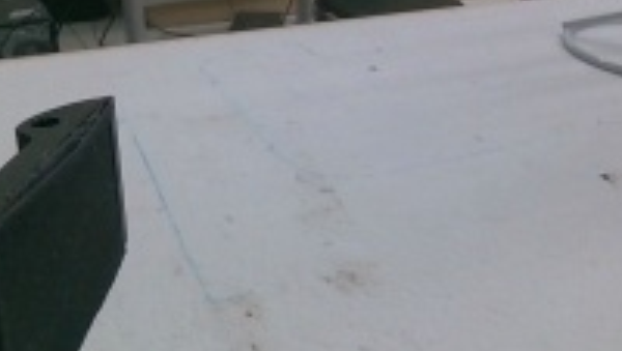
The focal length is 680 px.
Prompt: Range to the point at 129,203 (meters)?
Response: 0.266 m, roughly.

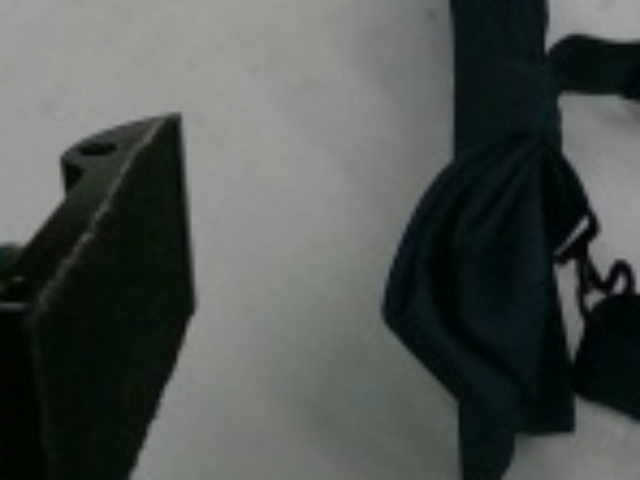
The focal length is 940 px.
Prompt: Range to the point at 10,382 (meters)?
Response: 0.070 m, roughly.

